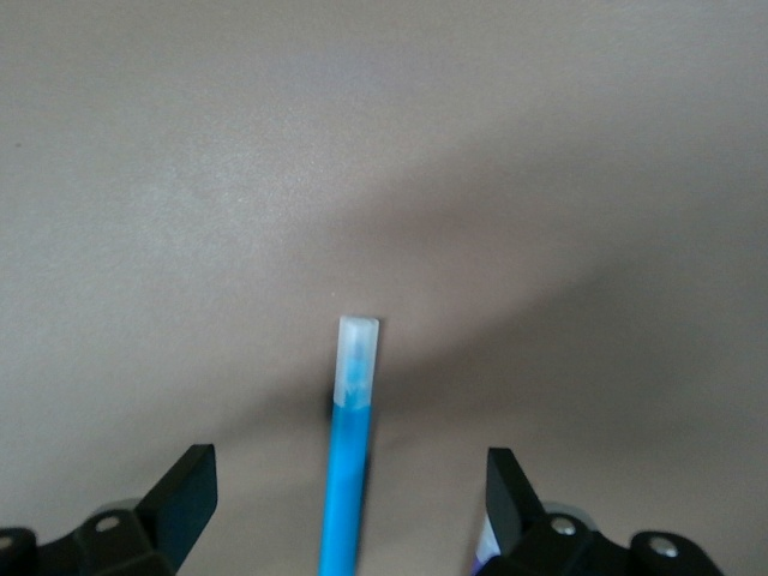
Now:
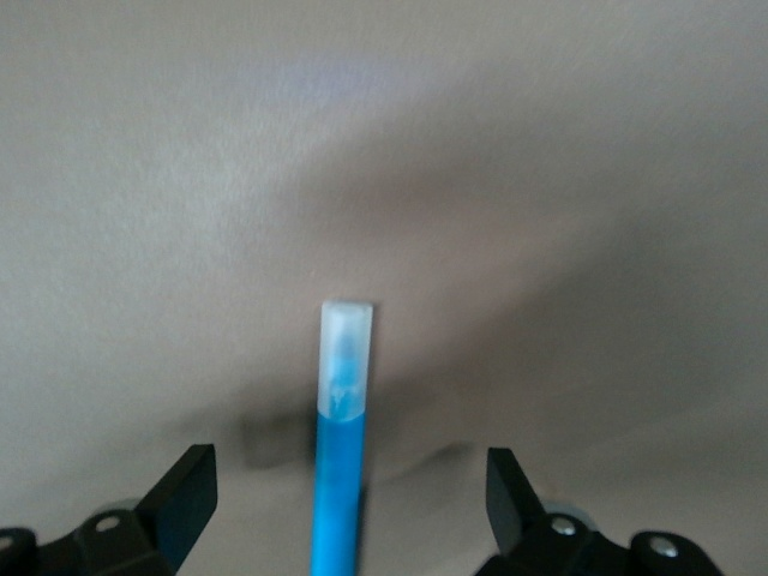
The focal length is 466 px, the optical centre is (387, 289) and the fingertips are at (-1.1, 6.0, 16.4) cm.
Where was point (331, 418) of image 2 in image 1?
[345, 407]
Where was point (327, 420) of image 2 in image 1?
[341, 409]
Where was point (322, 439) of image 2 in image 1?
[336, 423]
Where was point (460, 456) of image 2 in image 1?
[457, 433]
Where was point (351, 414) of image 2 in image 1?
[360, 404]
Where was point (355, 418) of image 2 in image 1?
[363, 407]
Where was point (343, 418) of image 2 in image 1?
[354, 406]
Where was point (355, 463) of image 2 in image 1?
[363, 442]
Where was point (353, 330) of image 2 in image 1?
[364, 339]
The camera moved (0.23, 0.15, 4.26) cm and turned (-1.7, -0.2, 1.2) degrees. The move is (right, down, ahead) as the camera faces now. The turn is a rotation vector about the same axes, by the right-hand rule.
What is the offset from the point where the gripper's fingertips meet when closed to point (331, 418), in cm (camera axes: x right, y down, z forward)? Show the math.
Same point in image 1: (345, 407)
Lens distortion: small
Corrected for the turn = (345, 407) rotated by (1.7, 0.2, -1.2) degrees = (349, 393)
Shift in y = 393 − 418 = -25 px
Pixels from centre = 393 − 289 = 104 px
Depth = (focal length × move down − pixels from centre × move ahead) ÷ shift = (466 × 0.15 − 104 × 4.26) ÷ (-25) = (69.9 − 443.04) ÷ (-25) = -373.14 ÷ (-25) = 14.9 cm
Right of the camera = (x − centre x) × depth ÷ focal length = (331 − 387) × 14.9 ÷ 466 = -1.8 cm
Down from the camera = (y − centre y) × depth ÷ focal length = (418 − 289) × 14.9 ÷ 466 = 4.1 cm
Offset = (right, down, depth) − fingertips = (-1.8, 4.1, 14.9) − (-1.1, 6.0, 16.4) = (-0.7, -1.9, -1.5) cm
Between the fingers? no
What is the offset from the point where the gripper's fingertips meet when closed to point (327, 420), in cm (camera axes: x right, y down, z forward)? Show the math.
Same point in image 1: (341, 409)
Lens distortion: small
Corrected for the turn = (341, 409) rotated by (1.7, 0.2, -1.2) degrees = (345, 395)
Shift in y = 395 − 420 = -25 px
Pixels from centre = 395 − 289 = 106 px
Depth = (focal length × move down − pixels from centre × move ahead) ÷ shift = (466 × 0.15 − 106 × 4.26) ÷ (-25) = (69.9 − 451.56) ÷ (-25) = -381.66 ÷ (-25) = 15.3 cm
Right of the camera = (x − centre x) × depth ÷ focal length = (327 − 387) × 15.3 ÷ 466 = -2.0 cm
Down from the camera = (y − centre y) × depth ÷ focal length = (420 − 289) × 15.3 ÷ 466 = 4.3 cm
Offset = (right, down, depth) − fingertips = (-2.0, 4.3, 15.3) − (-1.1, 6.0, 16.4) = (-0.9, -1.7, -1.1) cm
Between the fingers? maybe
